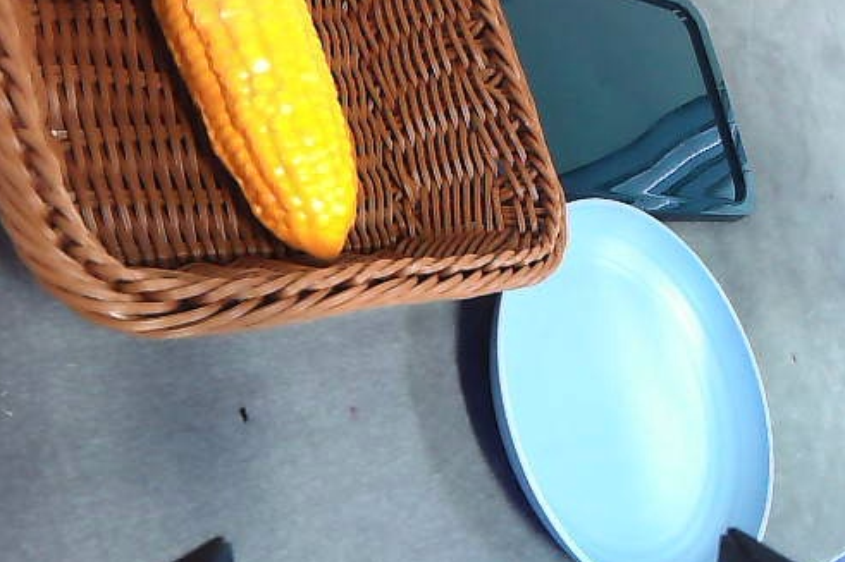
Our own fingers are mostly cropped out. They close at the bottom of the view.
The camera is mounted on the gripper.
vertical TCP jog to the brown wicker basket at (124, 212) in wrist frame: Up by 3 cm.
the orange-yellow corn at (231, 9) alignment move from the tool axis: Left by 8 cm; up by 9 cm.
the brown wicker basket L-R distance from jaws: Left by 12 cm.
the light-blue plate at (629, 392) axial distance ahead of gripper: 27 cm.
the light-blue plate left/right of gripper: Right.
the orange-yellow corn approach depth from fingertips: 17 cm.
